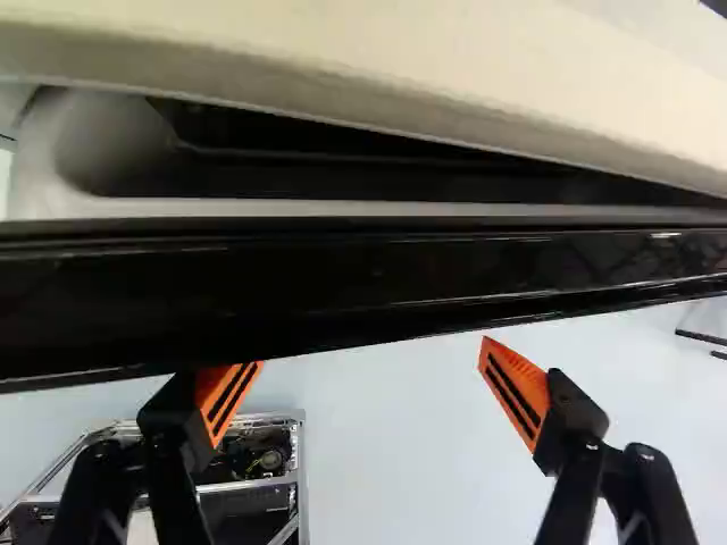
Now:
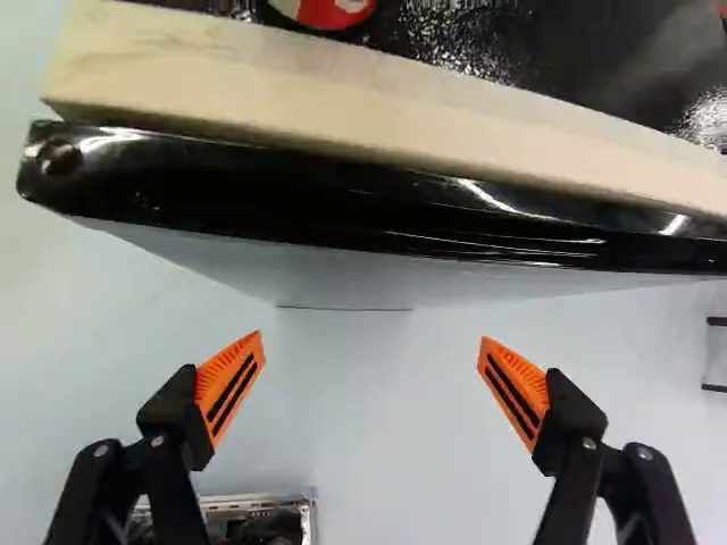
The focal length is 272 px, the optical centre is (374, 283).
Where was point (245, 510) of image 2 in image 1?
[239, 428]
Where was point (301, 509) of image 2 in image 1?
[290, 427]
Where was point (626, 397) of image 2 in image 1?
[601, 339]
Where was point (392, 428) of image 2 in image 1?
[376, 361]
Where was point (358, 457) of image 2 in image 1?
[343, 384]
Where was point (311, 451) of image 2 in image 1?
[299, 379]
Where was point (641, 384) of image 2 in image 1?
[618, 327]
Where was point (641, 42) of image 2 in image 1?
out of view
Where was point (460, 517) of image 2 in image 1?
[433, 432]
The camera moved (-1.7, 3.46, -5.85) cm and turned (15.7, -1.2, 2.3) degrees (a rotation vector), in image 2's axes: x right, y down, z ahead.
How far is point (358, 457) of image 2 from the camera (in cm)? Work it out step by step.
Match in image 1: (343, 384)
Lens distortion: small
Without the rotation = (343, 384) rotated by (-15.7, 1.2, -2.3) degrees = (351, 482)
Disparity in y = 482 - 457 = 25 px
Pixels from centre = 482 - 283 = 199 px
Depth = (focal length * move down - pixels from centre * move ahead) / disparity = (272 * 3.46 - 199 * (-5.85)) / 25 = (941.12 - (-1164.15)) / 25 = 2105.27 / 25 = 84.2 cm
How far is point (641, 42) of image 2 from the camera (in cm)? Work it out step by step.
Match in image 1: out of view, so can't triangulate
Depth ≈ 19.3 cm
